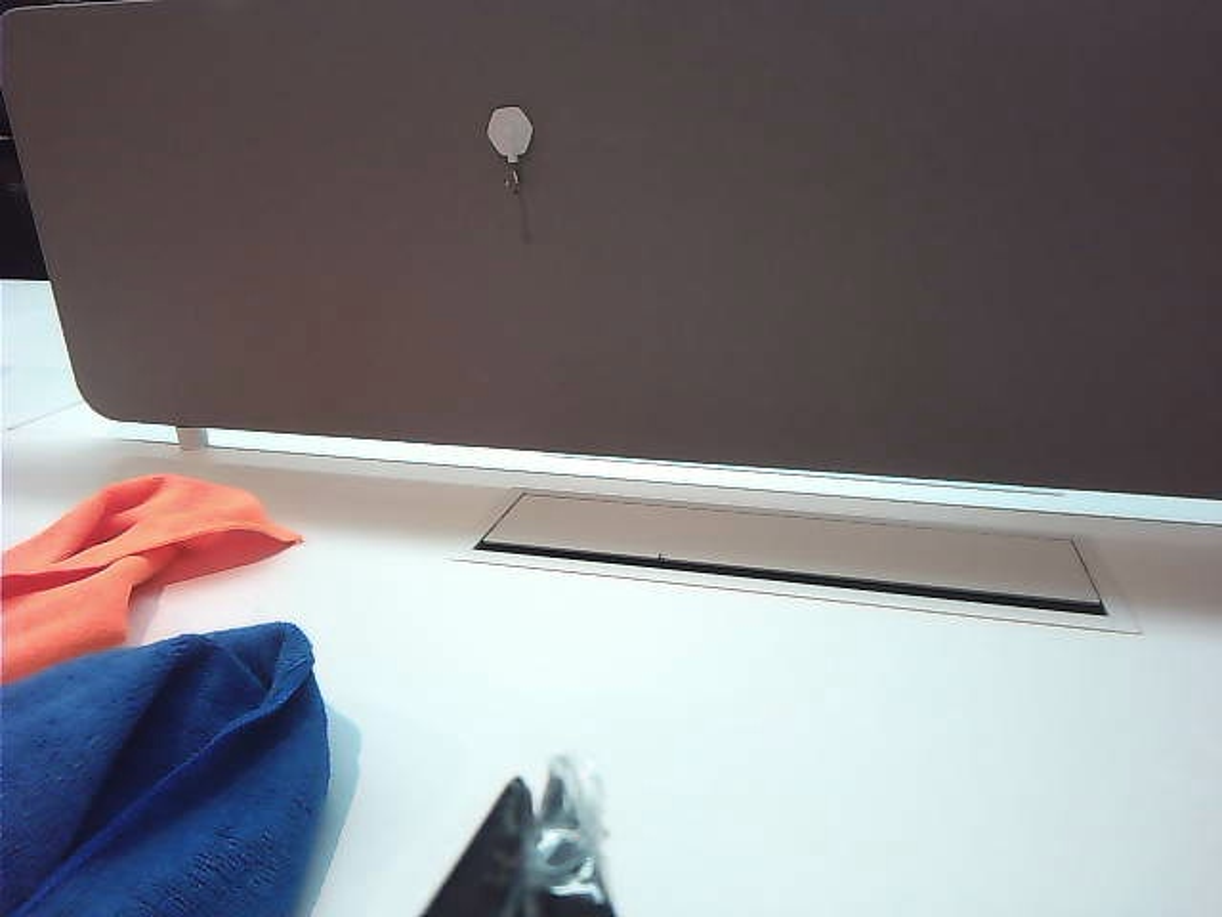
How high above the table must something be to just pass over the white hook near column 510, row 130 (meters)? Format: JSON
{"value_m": 0.261}
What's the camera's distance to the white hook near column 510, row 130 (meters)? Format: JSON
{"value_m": 0.577}
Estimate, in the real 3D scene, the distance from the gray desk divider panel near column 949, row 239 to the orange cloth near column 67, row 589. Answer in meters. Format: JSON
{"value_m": 0.545}
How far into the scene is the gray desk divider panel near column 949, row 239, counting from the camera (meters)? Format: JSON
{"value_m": 0.538}
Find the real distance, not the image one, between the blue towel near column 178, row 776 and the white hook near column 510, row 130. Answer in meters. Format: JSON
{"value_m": 0.436}
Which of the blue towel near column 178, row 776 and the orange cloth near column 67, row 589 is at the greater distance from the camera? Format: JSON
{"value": "orange cloth"}
